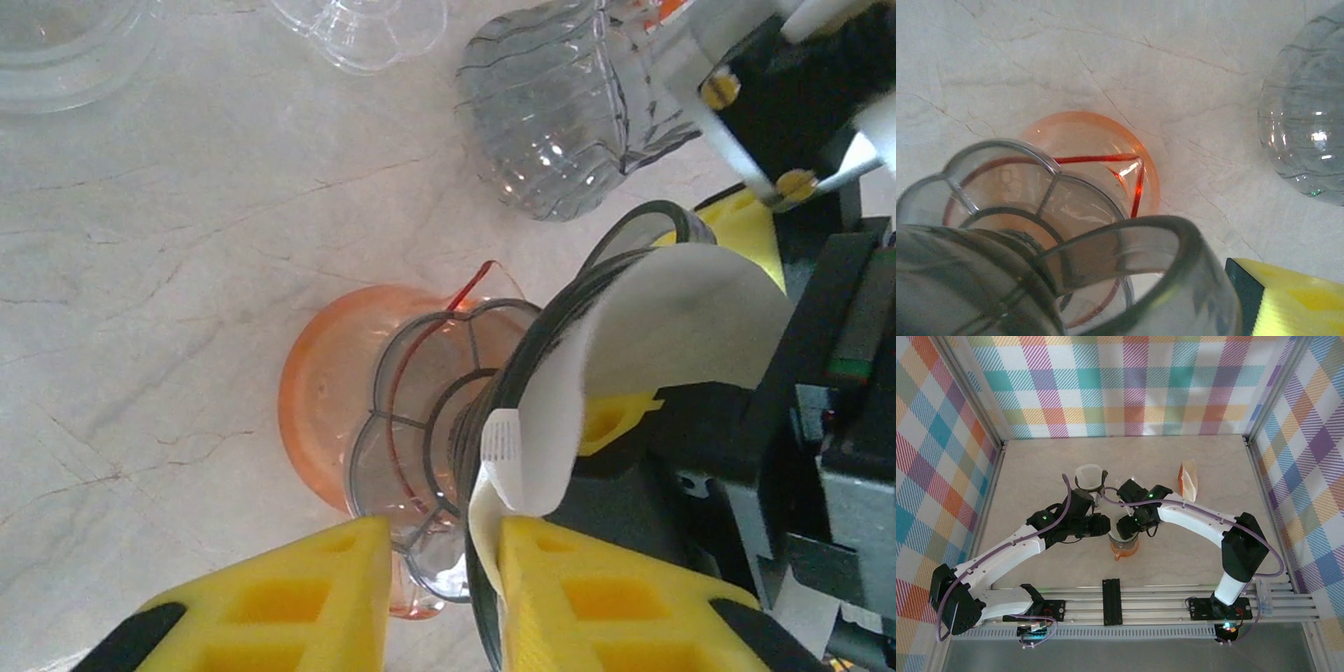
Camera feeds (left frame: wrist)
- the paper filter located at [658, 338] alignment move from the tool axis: 4.6cm to the right, then 2.1cm up
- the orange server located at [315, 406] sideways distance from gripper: 5.5cm to the left
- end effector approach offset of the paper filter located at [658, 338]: 3.7cm
